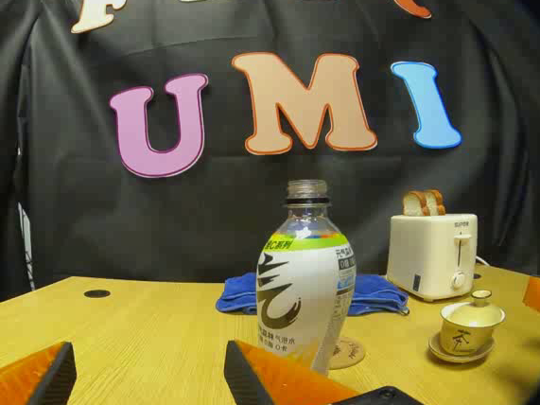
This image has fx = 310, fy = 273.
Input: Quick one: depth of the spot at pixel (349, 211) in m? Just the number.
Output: 0.767
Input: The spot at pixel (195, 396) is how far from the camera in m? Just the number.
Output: 0.215
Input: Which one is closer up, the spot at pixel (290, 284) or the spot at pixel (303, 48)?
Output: spot at pixel (290, 284)
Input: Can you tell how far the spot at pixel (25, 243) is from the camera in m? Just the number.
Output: 0.582
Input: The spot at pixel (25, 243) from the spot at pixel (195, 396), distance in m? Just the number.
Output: 0.682
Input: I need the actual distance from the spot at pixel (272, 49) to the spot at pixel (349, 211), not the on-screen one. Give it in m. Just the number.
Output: 0.537
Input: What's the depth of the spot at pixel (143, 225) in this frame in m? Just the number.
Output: 0.722
